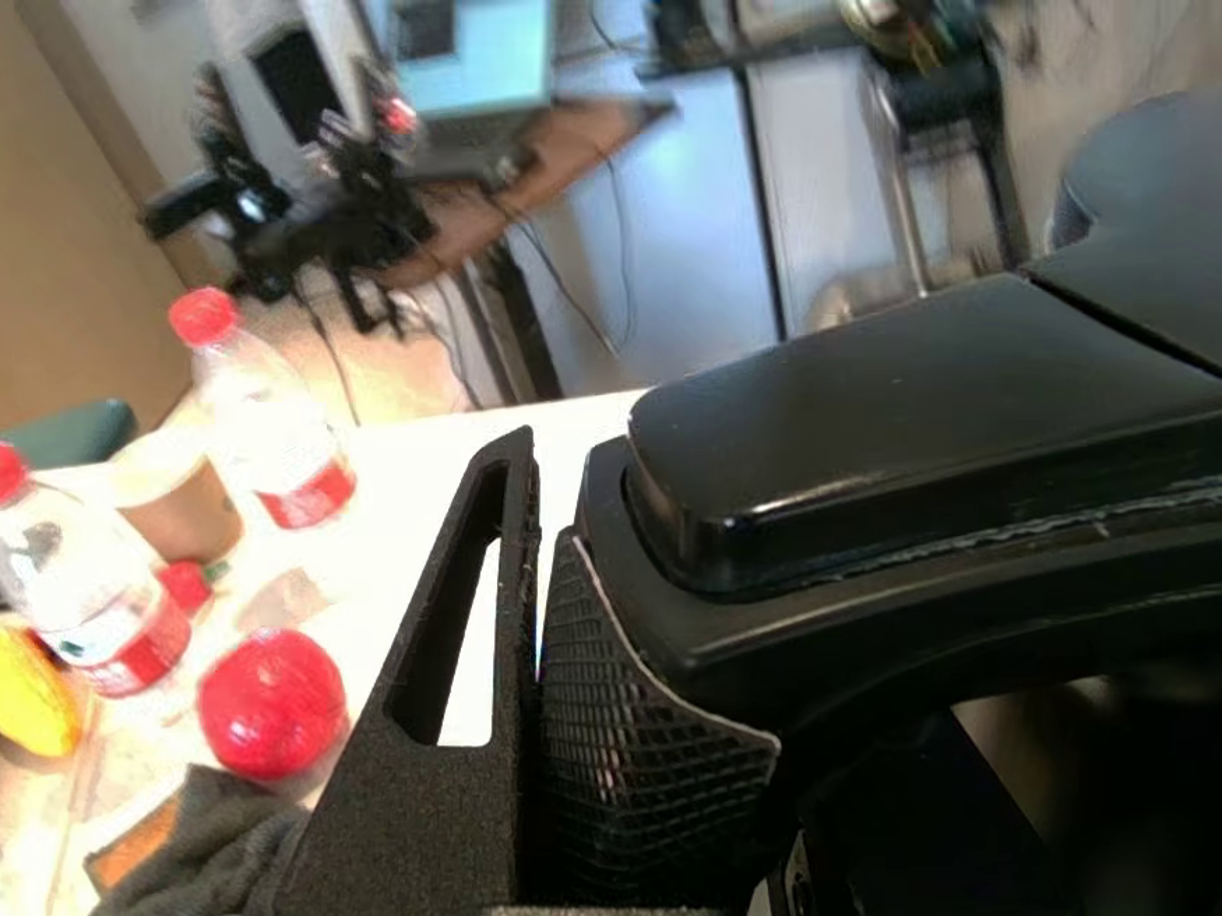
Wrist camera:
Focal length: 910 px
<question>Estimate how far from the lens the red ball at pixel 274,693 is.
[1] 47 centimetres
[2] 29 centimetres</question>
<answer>[1] 47 centimetres</answer>
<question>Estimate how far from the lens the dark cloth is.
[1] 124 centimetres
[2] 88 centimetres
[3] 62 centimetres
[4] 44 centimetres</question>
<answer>[4] 44 centimetres</answer>
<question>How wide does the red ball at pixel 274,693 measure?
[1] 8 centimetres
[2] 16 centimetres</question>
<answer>[1] 8 centimetres</answer>
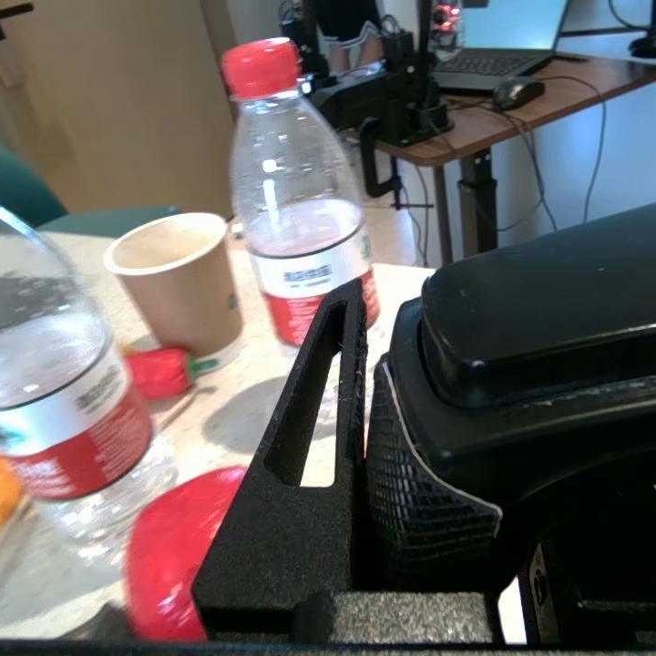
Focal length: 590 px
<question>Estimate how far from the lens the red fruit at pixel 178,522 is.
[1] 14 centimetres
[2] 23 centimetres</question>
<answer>[2] 23 centimetres</answer>
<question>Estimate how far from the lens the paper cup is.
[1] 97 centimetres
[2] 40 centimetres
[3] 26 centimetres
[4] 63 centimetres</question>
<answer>[2] 40 centimetres</answer>
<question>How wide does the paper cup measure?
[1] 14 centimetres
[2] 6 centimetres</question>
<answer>[2] 6 centimetres</answer>
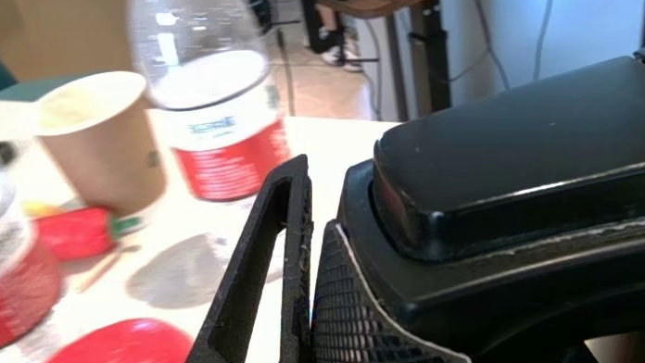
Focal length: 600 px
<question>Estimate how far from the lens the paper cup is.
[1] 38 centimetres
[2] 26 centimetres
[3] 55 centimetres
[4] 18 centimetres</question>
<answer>[1] 38 centimetres</answer>
